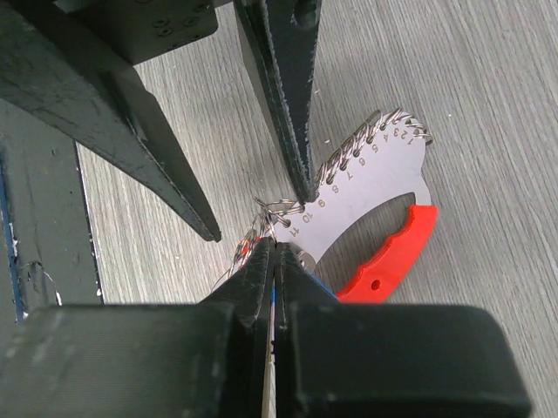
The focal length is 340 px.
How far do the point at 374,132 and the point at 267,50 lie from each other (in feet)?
0.328

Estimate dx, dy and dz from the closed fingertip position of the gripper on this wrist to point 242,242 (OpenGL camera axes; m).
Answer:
(-0.021, -0.003, -0.064)

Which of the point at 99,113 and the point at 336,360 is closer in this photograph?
the point at 336,360

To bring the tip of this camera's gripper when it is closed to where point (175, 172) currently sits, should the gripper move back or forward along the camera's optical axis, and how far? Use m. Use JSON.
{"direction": "back", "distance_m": 0.034}

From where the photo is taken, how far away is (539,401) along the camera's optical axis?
19.2 cm

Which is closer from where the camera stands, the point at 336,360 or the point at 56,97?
the point at 336,360

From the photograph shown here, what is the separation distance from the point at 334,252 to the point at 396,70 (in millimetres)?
123

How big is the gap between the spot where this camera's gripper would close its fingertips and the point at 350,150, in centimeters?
6.6

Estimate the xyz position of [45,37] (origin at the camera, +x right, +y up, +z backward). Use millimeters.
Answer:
(-47, 34, -68)

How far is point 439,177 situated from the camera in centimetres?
20.9

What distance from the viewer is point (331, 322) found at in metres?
0.033

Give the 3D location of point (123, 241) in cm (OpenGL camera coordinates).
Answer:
(-10.6, -2.2, -22.9)

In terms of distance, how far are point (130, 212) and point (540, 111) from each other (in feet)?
0.880

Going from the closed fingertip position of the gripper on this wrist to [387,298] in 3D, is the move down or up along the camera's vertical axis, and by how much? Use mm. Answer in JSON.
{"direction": "down", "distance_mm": 36}

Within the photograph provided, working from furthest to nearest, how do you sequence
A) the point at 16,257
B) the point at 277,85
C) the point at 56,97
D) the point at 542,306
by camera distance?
the point at 16,257
the point at 542,306
the point at 277,85
the point at 56,97

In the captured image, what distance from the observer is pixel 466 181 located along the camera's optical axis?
0.207 metres

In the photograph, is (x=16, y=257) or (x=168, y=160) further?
(x=16, y=257)

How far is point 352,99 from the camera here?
22.0 centimetres

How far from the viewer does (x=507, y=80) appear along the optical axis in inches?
8.26

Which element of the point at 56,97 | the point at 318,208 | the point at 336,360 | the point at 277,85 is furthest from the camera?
the point at 318,208

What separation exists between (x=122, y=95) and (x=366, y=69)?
0.173 m

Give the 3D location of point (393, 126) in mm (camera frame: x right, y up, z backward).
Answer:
(60, 43, -180)

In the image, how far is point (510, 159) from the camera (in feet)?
0.673

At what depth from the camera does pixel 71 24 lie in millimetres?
75

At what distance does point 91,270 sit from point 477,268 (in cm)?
24.8

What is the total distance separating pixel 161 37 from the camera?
12.3 cm

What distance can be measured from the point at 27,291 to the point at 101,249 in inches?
2.41
